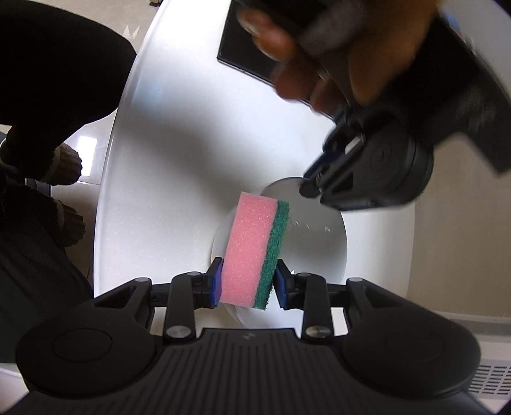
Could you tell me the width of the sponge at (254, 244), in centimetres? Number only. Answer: 2.9
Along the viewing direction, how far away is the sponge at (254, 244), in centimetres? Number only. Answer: 13.2
